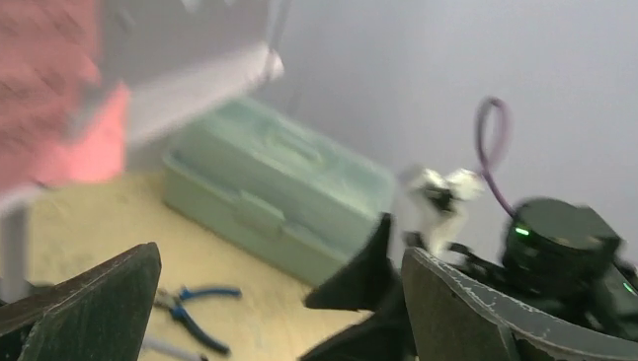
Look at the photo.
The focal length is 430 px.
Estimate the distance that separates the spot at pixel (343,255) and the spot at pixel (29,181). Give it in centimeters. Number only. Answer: 61.6
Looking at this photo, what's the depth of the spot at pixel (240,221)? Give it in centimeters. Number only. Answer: 78.4
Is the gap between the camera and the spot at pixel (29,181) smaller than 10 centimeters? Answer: no
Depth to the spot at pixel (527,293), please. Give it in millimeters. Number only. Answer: 328
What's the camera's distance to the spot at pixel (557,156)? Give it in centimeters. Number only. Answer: 73.2
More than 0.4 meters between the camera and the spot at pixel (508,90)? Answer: yes
